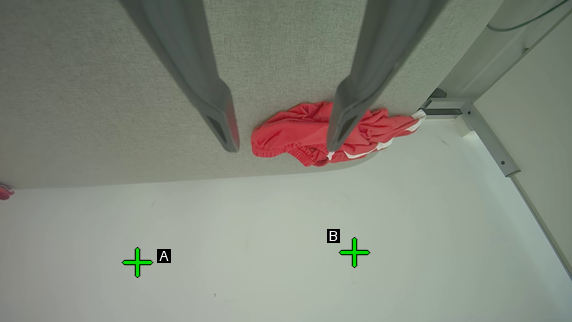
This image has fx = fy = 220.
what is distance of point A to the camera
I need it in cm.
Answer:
55.3cm
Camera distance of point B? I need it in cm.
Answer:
62.6cm
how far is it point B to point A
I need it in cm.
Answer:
58.6cm
